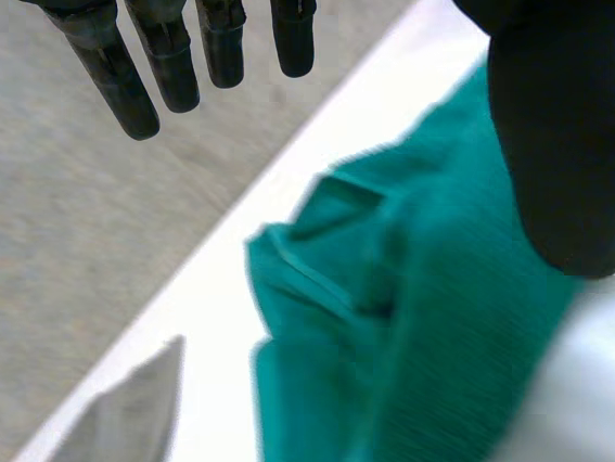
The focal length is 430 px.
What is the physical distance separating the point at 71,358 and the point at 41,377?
45mm

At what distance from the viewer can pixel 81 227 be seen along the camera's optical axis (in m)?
0.632

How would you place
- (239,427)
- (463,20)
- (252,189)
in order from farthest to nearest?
(252,189)
(463,20)
(239,427)

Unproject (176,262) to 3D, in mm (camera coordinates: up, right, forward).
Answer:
(-53, -216, 700)

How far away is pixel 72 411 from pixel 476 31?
720 mm

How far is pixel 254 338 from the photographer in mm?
366

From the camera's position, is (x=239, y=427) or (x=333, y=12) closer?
(x=239, y=427)

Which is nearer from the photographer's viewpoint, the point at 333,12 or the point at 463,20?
the point at 463,20

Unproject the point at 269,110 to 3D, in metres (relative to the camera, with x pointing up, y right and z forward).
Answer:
(0.215, -0.068, 0.753)

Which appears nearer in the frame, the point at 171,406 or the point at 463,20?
the point at 171,406

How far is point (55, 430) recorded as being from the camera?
1.873 feet

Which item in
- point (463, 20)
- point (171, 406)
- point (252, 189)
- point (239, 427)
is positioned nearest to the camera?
point (239, 427)

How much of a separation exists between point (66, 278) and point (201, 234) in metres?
0.210

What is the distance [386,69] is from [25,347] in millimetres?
681

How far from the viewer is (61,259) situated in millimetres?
623

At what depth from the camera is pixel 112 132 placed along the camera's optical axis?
639 mm

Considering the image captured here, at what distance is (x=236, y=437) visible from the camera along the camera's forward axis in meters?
0.292

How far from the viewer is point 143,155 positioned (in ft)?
2.177

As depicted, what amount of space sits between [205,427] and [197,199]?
0.448m

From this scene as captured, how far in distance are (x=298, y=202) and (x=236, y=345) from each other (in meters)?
0.202

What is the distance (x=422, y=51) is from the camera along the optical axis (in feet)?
1.960

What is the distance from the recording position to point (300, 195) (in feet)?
1.745

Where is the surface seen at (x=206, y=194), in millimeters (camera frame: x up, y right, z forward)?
(61, -170, 715)
